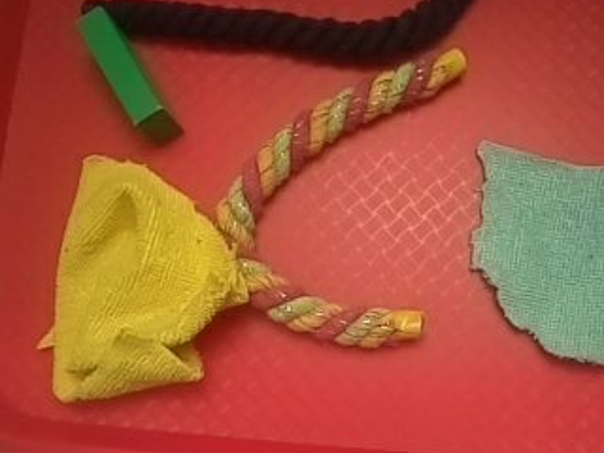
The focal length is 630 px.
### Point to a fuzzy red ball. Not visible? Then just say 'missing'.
missing

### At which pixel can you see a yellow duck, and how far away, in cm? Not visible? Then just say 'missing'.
missing

### Where in the image do you see a yellow cloth, and how far from the camera (in cm)? Not visible? Then just say 'missing'.
(136, 284), 28.3 cm

### need distance the point at (527, 31) to the point at (210, 365)
Tell me briefly.
Somewhere around 22.3 cm.

